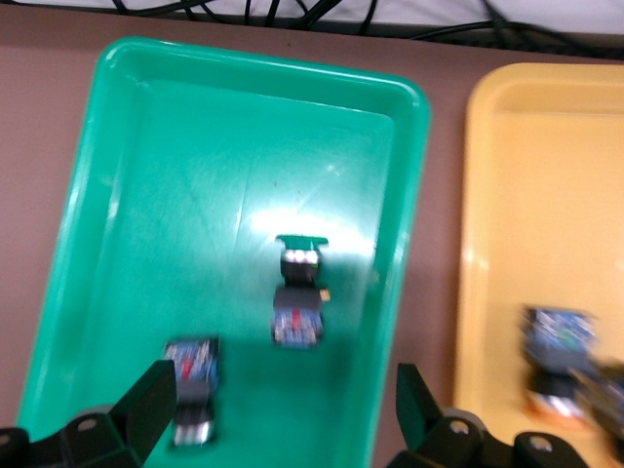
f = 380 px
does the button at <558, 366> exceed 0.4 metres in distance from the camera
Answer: no
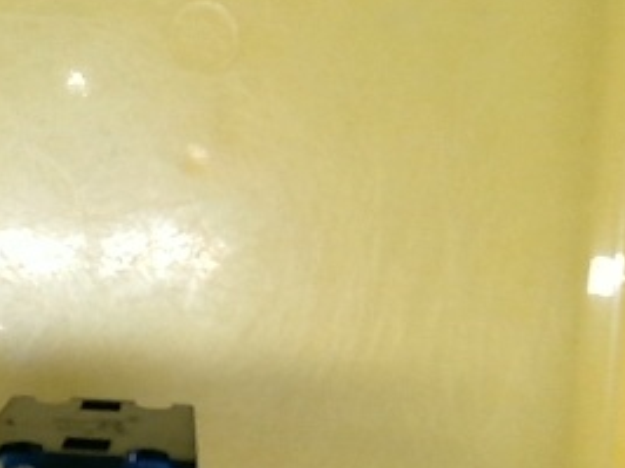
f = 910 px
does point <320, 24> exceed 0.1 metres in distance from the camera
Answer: yes
